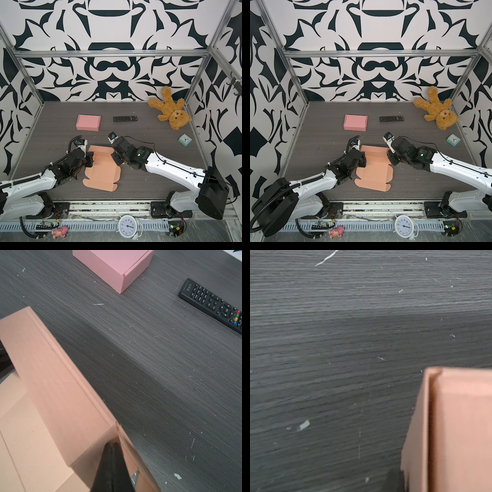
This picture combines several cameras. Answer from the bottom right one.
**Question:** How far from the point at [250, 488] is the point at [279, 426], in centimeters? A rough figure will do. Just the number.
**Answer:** 3

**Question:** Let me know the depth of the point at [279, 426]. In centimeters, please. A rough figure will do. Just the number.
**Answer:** 17

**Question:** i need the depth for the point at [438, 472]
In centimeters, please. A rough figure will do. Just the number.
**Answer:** 5

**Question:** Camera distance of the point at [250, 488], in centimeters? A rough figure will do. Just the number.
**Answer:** 16

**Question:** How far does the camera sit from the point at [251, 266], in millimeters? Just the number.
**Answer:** 198

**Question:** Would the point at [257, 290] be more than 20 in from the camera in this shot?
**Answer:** no

